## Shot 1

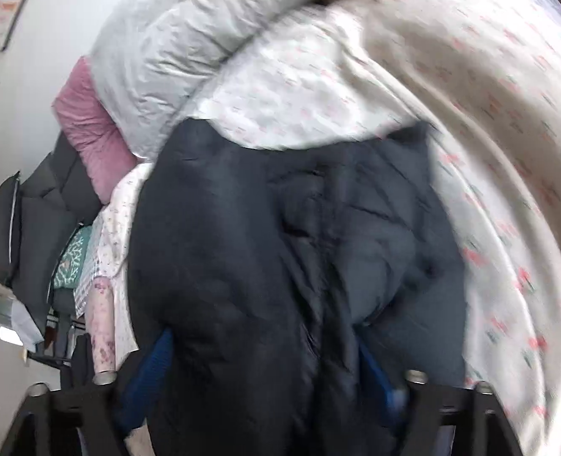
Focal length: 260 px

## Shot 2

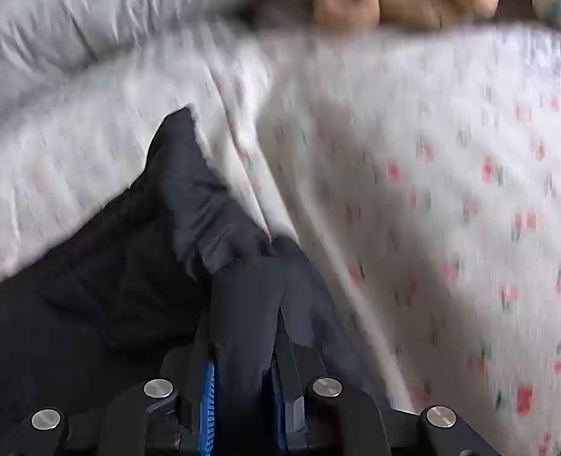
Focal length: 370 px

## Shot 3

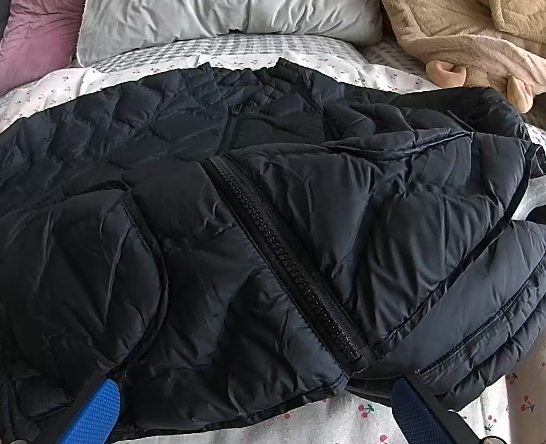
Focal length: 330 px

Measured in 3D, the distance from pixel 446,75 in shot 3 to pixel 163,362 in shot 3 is 642 mm.
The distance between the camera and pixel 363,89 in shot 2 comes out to 291 mm.
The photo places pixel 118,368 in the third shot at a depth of 160 mm.
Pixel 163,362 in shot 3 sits 154 mm from the camera.
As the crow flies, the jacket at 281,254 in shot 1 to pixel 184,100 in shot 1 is 710 mm.
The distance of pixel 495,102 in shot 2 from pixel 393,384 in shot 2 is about 215 mm.
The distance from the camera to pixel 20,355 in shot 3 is 199 mm.
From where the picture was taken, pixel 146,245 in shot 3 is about 168 mm away.
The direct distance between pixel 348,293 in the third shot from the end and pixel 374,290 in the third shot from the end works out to 15 mm.
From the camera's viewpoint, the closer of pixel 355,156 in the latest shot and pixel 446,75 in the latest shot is pixel 355,156 in the latest shot.
